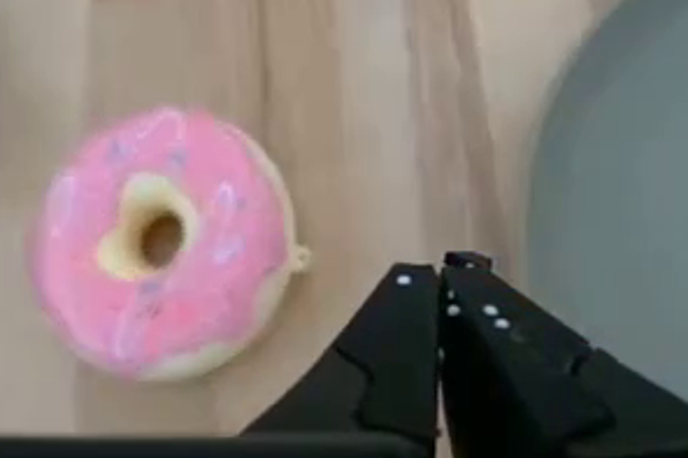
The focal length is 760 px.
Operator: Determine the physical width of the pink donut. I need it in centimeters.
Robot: 7.8
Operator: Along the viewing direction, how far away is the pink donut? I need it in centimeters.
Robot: 20.8
